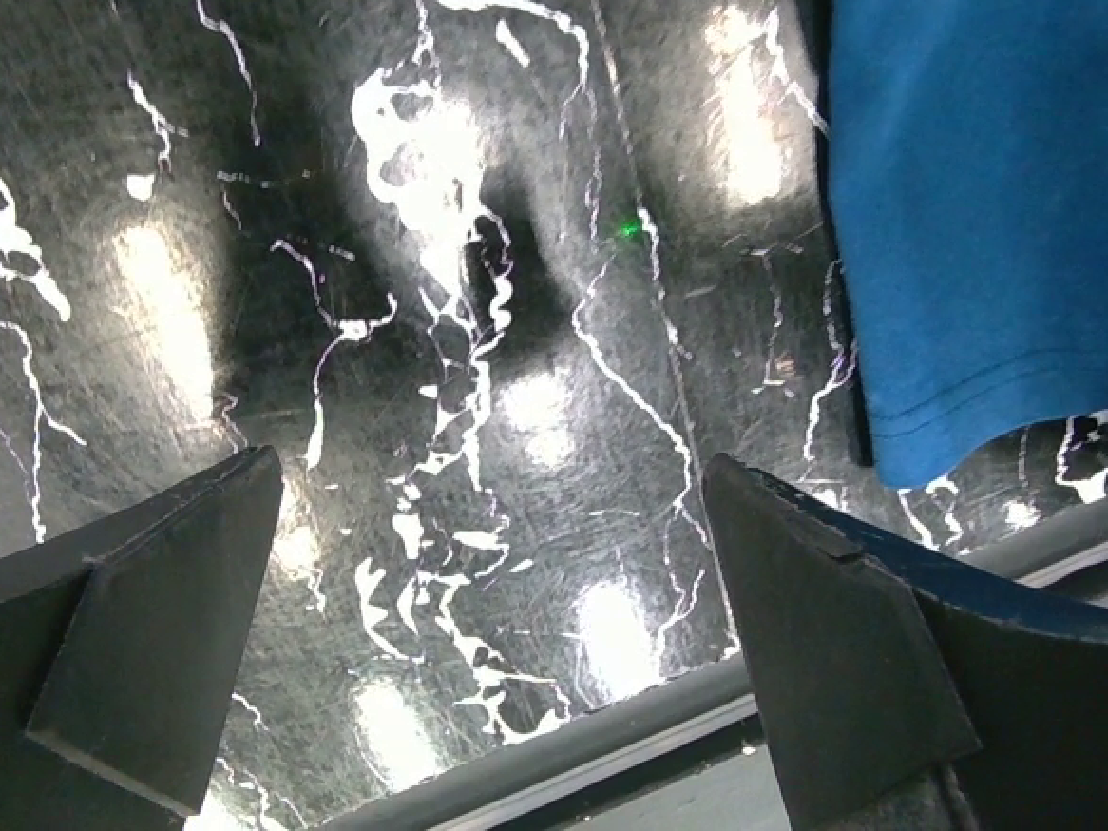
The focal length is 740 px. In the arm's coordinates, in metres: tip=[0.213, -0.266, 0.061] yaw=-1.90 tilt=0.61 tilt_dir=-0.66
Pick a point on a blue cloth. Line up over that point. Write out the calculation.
Blue cloth: pixel (970, 23)
Where the gripper would land: (452, 398)
Offset right in the picture ≈ 0.130 m
Offset up in the picture ≈ 0.096 m
Picture right, in the arm's axes = (cos(yaw), sin(yaw)) = (cos(-1.90), sin(-1.90)) = (-0.323, -0.946)
Picture up, in the arm's axes = (-sin(yaw), cos(yaw)) = (0.946, -0.323)
Move = offset right × picture right + offset up × picture up = 0.130 × (-0.323, -0.946) + 0.096 × (0.946, -0.323) = (0.049, -0.154) m
Goal = tip + move = (0.213, -0.266) + (0.049, -0.154) = (0.262, -0.420) m
Distance to move = √(0.049² + (-0.154)²) = 0.162 m
Lined up already (within 0.02 m)? 0.162 ≥ 0.02, so no
